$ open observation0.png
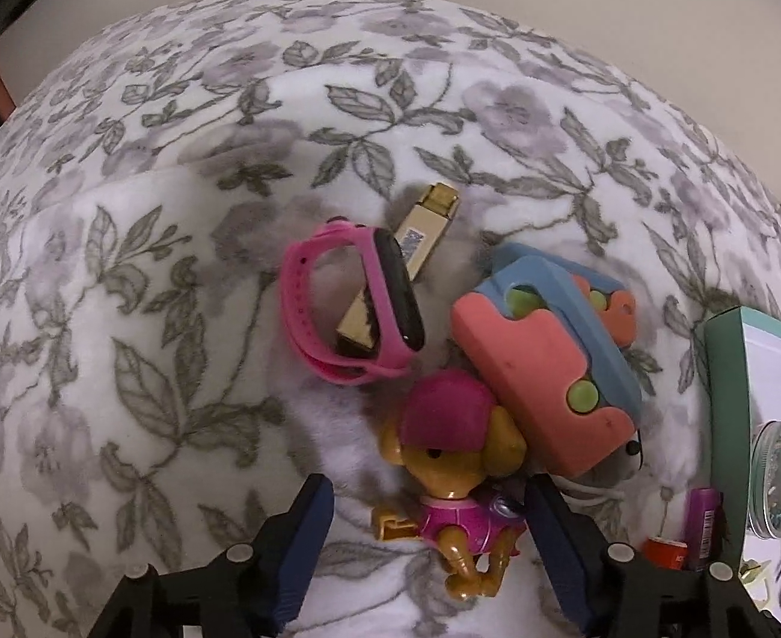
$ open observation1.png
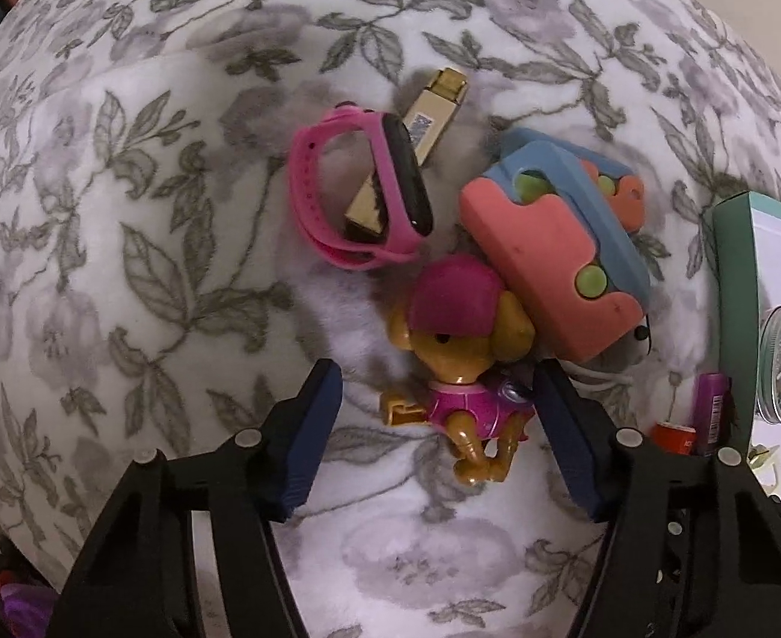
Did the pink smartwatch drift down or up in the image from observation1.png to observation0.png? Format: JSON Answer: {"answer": "down"}
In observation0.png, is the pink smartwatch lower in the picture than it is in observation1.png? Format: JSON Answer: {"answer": "yes"}
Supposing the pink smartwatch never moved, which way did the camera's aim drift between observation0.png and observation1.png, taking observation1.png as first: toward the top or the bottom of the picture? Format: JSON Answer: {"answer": "the top"}
